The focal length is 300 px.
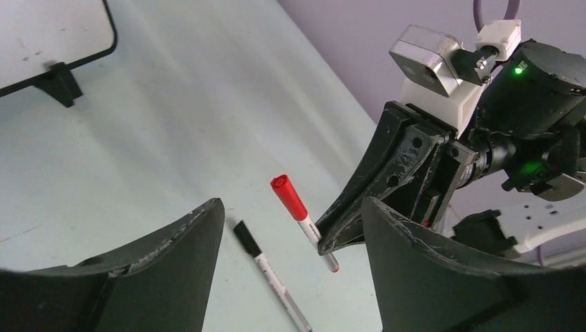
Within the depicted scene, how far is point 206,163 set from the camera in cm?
34.7

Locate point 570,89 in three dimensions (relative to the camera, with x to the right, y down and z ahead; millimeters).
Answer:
(190, -53, 203)

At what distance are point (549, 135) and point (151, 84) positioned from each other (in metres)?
0.41

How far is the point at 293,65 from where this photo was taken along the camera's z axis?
2.137 feet

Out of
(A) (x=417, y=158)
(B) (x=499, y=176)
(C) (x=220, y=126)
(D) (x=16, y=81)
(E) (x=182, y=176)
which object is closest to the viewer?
(A) (x=417, y=158)

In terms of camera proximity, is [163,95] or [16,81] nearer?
[16,81]

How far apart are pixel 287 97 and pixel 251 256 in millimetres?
332

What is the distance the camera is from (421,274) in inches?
3.09

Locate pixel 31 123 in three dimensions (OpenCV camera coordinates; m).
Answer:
(-0.221, -0.036, 0.247)

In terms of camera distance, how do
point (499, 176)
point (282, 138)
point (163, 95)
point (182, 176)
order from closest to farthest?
point (182, 176)
point (163, 95)
point (282, 138)
point (499, 176)

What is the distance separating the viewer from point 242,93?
1.543 ft

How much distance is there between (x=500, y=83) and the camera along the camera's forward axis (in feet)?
0.75

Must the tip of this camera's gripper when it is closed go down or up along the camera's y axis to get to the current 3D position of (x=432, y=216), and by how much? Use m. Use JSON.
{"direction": "down", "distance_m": 0.021}

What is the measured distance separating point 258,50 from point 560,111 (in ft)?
1.60

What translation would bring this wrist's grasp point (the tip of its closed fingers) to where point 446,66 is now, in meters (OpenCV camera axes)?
(0.095, -0.081, 0.034)

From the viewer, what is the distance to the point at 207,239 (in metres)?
0.12

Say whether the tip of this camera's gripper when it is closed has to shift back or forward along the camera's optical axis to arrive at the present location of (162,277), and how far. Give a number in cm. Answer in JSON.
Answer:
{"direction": "back", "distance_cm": 6.9}

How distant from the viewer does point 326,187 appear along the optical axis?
0.48m

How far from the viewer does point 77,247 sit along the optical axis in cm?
22.3

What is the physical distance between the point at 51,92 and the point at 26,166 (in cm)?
7.7

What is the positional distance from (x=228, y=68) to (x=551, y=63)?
0.41 m

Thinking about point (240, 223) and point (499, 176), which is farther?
point (499, 176)

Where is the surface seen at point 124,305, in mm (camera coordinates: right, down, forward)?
(-37, 30, 63)

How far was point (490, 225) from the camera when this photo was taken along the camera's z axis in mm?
463

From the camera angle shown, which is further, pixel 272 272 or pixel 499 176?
pixel 499 176

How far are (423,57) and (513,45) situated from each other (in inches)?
2.04

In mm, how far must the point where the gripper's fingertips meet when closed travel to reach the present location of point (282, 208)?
243
